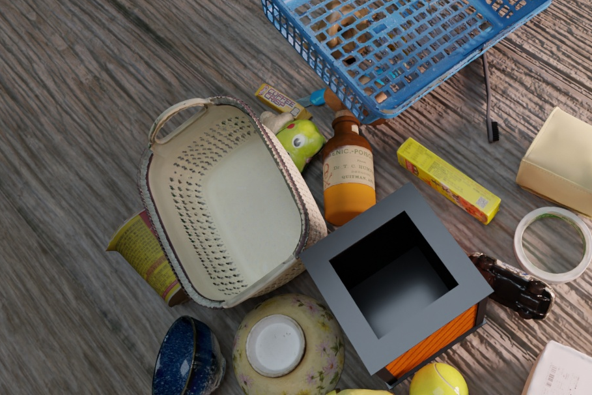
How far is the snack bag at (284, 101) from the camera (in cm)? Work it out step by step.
Edges: (258, 88), (308, 119)
Actual size ≈ 8.8 cm
Apparent size = √((308 − 258)² + (119 − 88)²) = 59 px
Focal length ≈ 600 px
Distance from the camera = focal length × actual size ÷ apparent size = 600 × 8.8 ÷ 59 = 89.5 cm
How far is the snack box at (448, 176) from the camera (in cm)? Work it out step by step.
Edges: (399, 147), (496, 214)
Actual size ≈ 15.3 cm
Apparent size = √((496 − 399)² + (214 − 147)²) = 118 px
Distance from the camera = focal length × actual size ÷ apparent size = 600 × 15.3 ÷ 118 = 77.8 cm
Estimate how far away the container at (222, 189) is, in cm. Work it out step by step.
Edges: (176, 103), (271, 291)
Actual size ≈ 26.1 cm
Apparent size = √((271 − 176)² + (291 − 103)²) = 211 px
Distance from the camera = focal length × actual size ÷ apparent size = 600 × 26.1 ÷ 211 = 74.2 cm
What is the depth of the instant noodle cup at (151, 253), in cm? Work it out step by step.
Edges: (128, 218), (172, 306)
Actual size ≈ 12.8 cm
Apparent size = √((172 − 128)² + (306 − 218)²) = 98 px
Distance from the camera = focal length × actual size ÷ apparent size = 600 × 12.8 ÷ 98 = 78.4 cm
